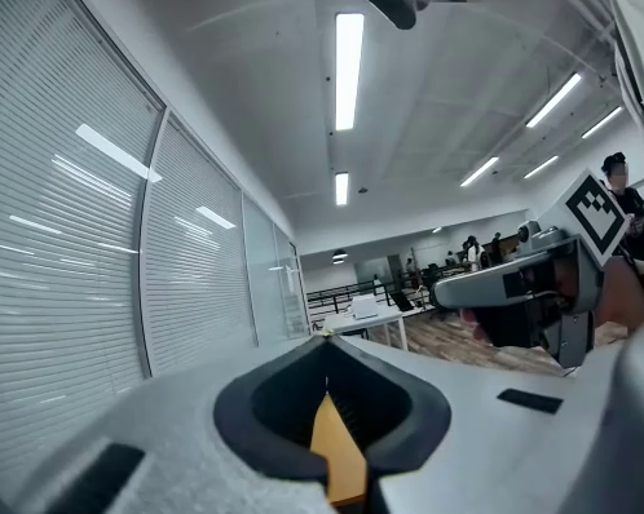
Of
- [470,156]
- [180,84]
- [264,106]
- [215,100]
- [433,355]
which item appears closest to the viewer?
[180,84]

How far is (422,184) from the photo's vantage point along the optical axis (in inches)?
184.37

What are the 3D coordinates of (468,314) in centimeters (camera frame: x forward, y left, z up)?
(16.7, -14.7, -6.0)

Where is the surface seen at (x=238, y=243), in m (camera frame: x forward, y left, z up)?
(1.631, 0.730, 0.113)

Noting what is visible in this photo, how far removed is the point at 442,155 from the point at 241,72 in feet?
14.032

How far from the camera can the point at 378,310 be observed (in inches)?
102.22

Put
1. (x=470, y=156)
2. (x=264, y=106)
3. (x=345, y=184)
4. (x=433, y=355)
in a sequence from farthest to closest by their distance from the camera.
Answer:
1. (x=470, y=156)
2. (x=345, y=184)
3. (x=433, y=355)
4. (x=264, y=106)

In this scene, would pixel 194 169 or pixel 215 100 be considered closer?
pixel 194 169

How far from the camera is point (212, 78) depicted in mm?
1221

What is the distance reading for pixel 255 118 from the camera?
84.03 inches

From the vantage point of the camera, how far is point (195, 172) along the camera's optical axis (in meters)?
1.094

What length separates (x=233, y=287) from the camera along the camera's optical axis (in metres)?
1.425

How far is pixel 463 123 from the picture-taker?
8.724 ft

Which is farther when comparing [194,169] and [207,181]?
[207,181]

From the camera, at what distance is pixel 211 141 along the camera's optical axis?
4.219 feet

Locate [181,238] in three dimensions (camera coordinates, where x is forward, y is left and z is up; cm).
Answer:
(93.0, 76.4, 9.2)

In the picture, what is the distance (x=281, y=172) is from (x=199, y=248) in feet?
9.104

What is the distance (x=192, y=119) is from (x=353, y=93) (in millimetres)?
1372

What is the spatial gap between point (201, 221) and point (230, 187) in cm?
61.7

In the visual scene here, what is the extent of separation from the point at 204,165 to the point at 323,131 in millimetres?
2076

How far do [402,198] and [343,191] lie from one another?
7.408 ft

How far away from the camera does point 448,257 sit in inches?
203.12

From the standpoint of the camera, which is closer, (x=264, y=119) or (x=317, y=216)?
(x=264, y=119)
